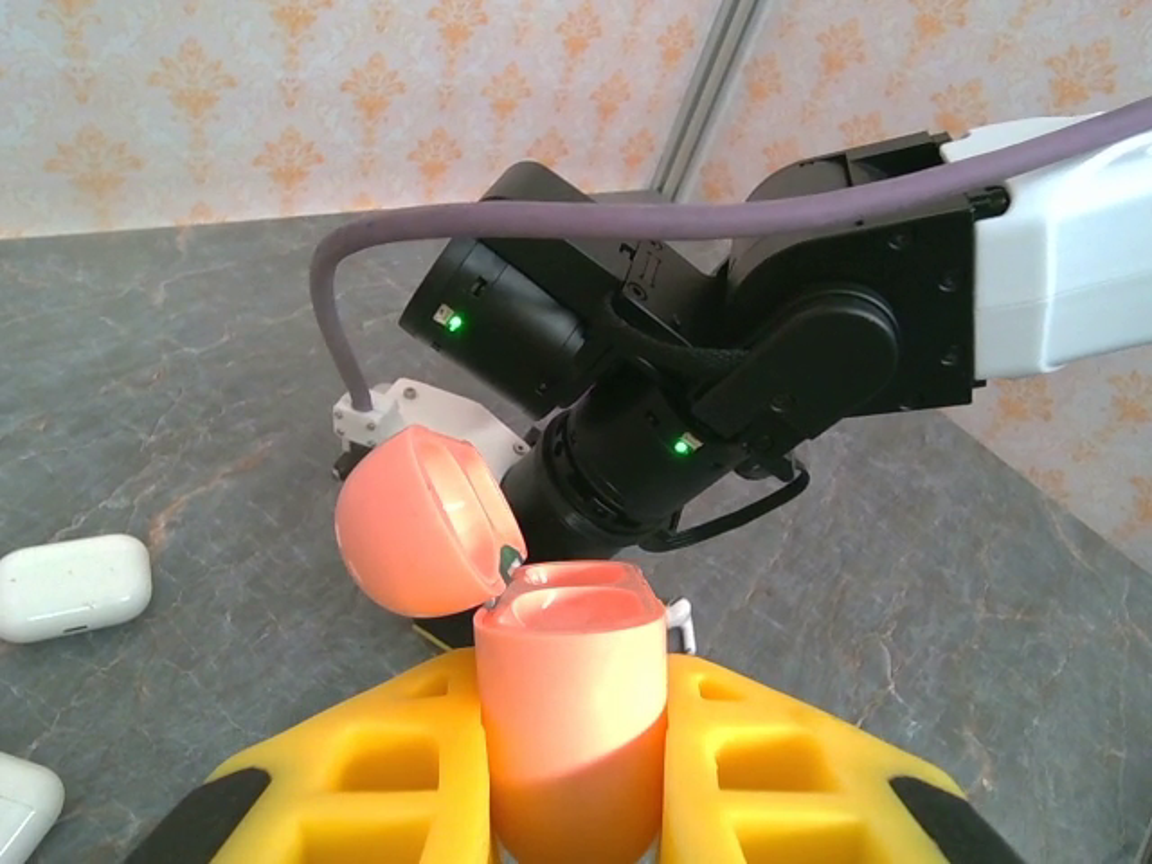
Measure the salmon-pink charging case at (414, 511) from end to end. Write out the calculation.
Actual size ≈ 2.0 cm
Endpoints: (379, 445), (467, 608)
Apparent size = √((467 − 379)² + (608 − 445)²) = 185 px
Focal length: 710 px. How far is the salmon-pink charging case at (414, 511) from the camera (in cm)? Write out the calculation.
Depth = focal length × actual size / apparent size = 710 × 2.0 / 185 = 7.7 cm
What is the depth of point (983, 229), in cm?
17.2
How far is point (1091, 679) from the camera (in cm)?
48.1
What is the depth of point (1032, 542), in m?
0.575
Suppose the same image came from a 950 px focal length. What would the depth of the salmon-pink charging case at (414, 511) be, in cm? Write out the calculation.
Depth = focal length × actual size / apparent size = 950 × 2.0 / 185 = 10.3 cm
